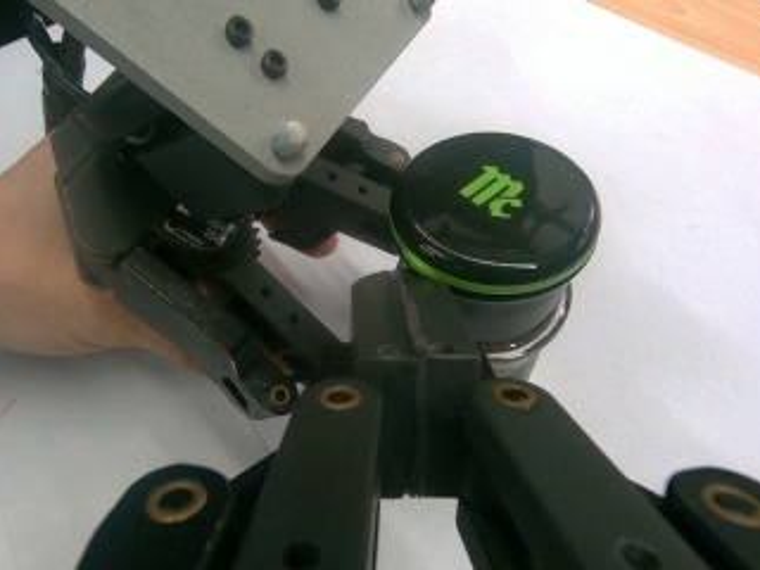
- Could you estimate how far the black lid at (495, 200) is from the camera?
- The camera is 0.099 m from the black lid at (495, 200).
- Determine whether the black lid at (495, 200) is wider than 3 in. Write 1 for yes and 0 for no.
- 0
